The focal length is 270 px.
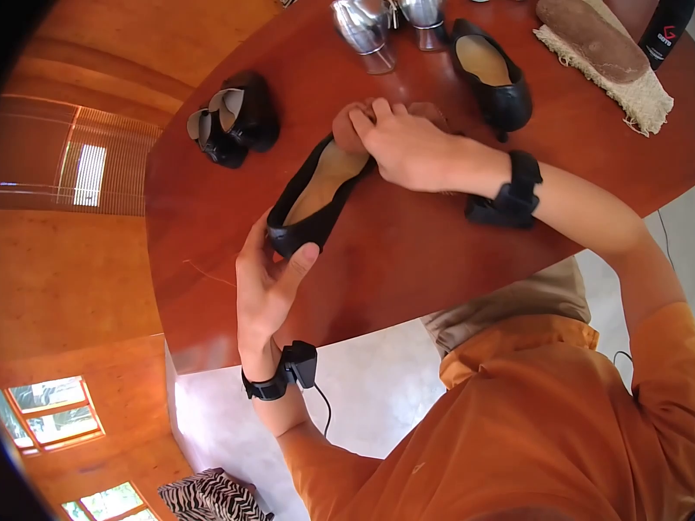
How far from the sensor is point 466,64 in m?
0.252

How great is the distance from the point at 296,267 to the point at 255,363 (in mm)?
114

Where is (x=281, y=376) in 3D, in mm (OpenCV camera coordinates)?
(-77, 130, 278)

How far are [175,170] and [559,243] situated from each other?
70.4 centimetres

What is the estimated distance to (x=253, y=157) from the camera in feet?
1.416

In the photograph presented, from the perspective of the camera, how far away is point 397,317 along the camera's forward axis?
0.339 meters

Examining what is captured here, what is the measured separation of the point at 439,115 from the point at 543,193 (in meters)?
0.168

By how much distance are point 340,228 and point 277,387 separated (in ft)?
0.736

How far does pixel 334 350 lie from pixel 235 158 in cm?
100.2

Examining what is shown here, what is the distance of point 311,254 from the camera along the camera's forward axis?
0.227 meters

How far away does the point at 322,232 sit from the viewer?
24.2 centimetres

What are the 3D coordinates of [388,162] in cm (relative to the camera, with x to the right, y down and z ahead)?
(3.5, -8.7, 22.5)

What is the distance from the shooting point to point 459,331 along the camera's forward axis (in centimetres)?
45.8

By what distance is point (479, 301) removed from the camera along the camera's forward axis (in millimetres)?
456

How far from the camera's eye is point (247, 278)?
227 millimetres

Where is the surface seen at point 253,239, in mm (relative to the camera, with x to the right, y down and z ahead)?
(-86, -19, 233)

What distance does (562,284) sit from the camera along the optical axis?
1.257 ft
